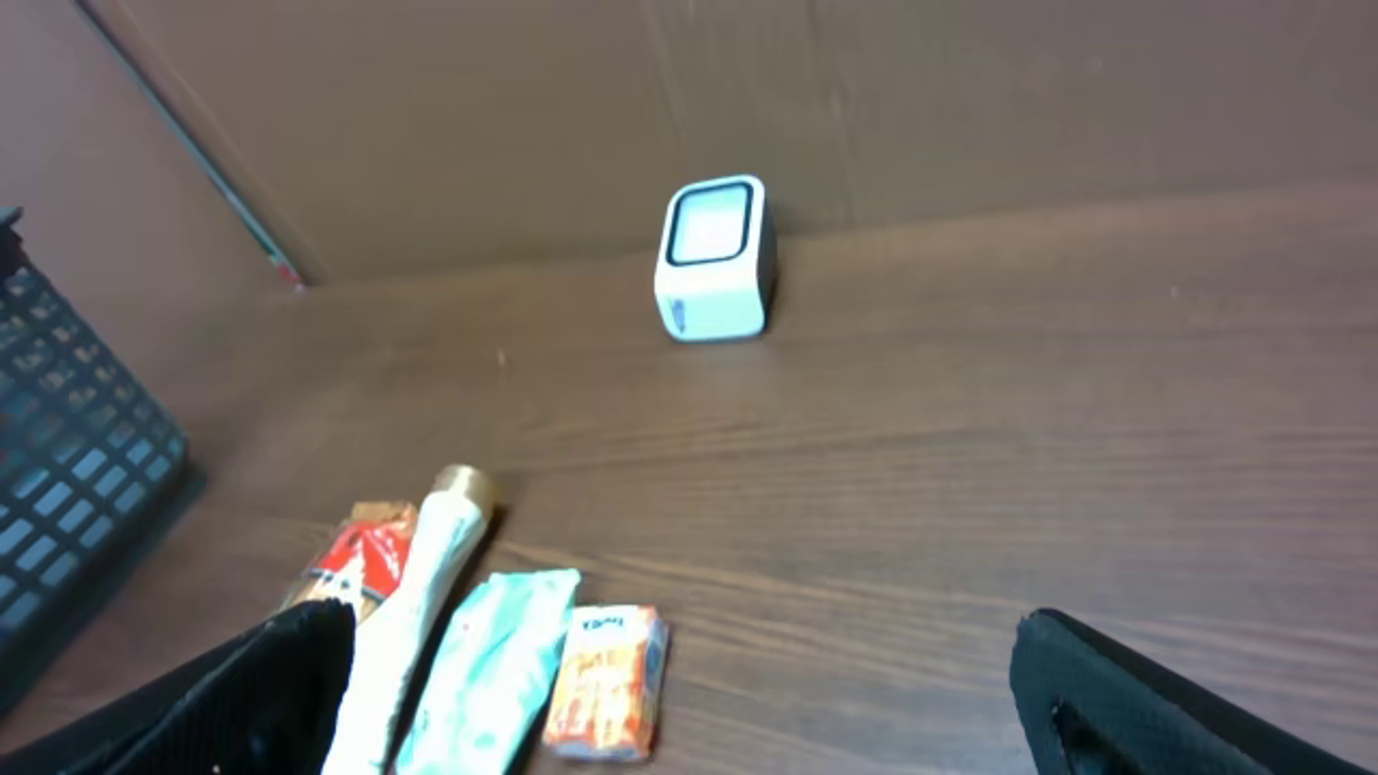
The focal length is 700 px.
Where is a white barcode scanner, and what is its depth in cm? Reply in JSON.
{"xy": [715, 265], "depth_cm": 56.0}
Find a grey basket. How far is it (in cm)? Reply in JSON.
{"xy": [93, 442], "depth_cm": 58.4}
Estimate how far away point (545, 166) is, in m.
0.75
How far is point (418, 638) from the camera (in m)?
0.42
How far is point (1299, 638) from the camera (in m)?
0.30
